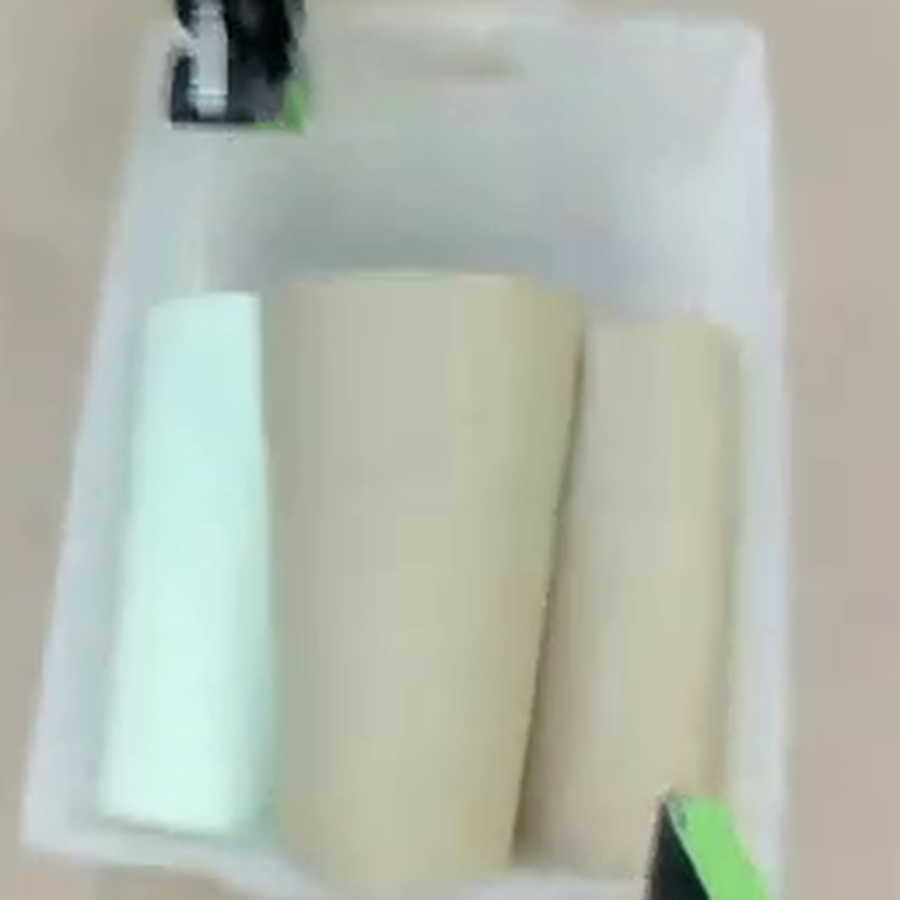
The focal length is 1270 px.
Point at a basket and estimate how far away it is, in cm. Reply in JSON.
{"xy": [761, 264], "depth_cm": 36.8}
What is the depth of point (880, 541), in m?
0.41
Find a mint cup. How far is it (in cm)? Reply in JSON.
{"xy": [201, 558], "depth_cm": 36.0}
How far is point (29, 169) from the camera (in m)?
0.54
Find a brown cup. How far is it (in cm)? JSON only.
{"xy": [425, 558], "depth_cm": 30.0}
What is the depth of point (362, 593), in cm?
30.5
